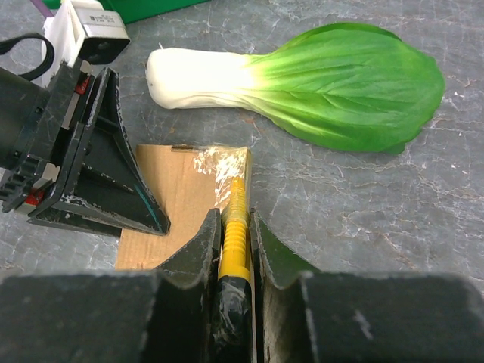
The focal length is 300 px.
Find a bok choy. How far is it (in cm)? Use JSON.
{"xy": [346, 87], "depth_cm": 21.9}
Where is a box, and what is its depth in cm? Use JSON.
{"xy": [189, 179], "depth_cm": 22.5}
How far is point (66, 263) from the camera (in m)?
0.269
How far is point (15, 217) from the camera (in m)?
0.284
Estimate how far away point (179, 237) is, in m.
0.216
